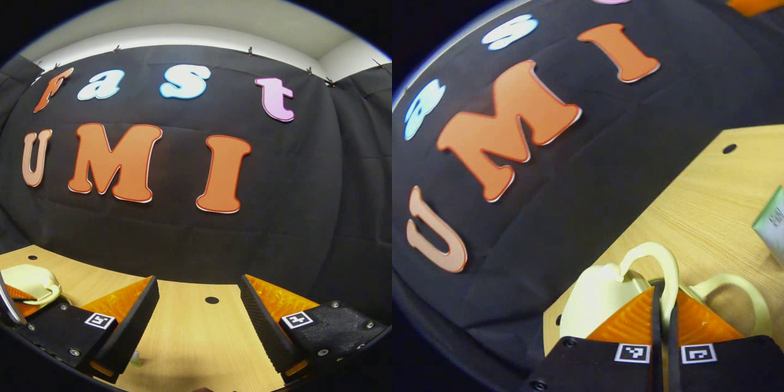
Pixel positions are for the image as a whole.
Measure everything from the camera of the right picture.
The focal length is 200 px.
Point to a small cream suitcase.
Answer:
(594, 295)

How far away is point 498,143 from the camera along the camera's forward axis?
513 millimetres

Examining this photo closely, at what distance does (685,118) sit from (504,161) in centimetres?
60.6

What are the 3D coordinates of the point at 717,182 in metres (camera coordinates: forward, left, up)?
(0.385, -0.294, 0.041)

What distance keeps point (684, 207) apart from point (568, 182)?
33.6 centimetres

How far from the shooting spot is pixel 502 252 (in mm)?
602

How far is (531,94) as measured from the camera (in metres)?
0.49

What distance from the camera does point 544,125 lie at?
525 millimetres

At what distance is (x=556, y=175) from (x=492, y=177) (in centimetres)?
19.8

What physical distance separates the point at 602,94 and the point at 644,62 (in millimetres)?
196

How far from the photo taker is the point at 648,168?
2.055ft

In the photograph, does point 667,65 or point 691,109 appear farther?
point 691,109

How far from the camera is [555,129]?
53.5cm

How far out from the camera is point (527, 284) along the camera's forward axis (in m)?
0.63

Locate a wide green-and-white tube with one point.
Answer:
(780, 229)

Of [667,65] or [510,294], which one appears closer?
[667,65]

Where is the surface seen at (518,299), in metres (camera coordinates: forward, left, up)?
(0.596, 0.286, -0.392)

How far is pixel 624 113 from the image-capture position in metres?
0.55
